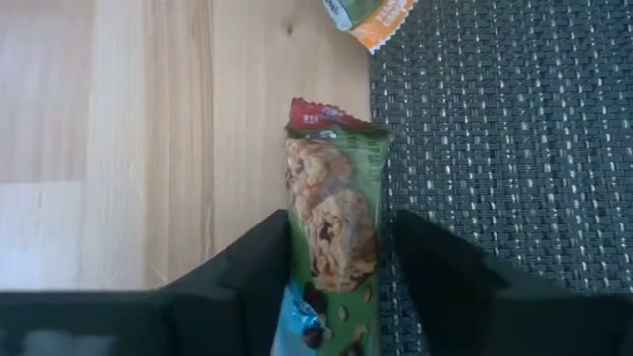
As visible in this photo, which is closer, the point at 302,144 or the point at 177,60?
the point at 302,144

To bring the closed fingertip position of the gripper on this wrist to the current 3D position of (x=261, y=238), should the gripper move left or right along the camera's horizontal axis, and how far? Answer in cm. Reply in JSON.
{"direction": "left", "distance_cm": 2.5}

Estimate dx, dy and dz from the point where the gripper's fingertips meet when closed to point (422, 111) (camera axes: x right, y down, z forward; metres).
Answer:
(0.027, -0.042, 0.004)

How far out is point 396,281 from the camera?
0.104m

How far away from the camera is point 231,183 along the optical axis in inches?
4.34

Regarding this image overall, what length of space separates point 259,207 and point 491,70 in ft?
0.312

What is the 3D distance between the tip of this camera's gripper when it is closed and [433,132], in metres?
0.046

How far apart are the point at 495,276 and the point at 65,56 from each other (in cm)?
15.5

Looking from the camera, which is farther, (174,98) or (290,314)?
(174,98)

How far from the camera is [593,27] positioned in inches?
4.59

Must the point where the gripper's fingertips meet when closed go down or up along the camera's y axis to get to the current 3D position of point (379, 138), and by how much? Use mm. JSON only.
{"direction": "up", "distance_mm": 30}

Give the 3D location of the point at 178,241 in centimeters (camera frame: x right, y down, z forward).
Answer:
(-4.7, 2.2, 10.8)

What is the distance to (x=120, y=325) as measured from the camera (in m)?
0.035

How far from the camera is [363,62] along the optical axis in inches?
4.56

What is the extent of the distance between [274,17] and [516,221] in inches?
4.40

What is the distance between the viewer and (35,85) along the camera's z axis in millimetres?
117

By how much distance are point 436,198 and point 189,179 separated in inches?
3.33

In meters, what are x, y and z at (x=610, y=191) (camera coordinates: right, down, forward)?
(0.100, 0.005, 0.108)

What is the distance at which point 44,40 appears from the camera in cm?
12.0

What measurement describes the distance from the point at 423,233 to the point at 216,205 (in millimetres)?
67

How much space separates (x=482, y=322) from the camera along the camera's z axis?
6.1cm

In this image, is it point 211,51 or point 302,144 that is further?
point 211,51

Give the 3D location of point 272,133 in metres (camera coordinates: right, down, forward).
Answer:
(-0.016, -0.015, 0.113)

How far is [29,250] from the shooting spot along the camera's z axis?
4.25 inches

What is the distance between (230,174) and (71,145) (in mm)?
59
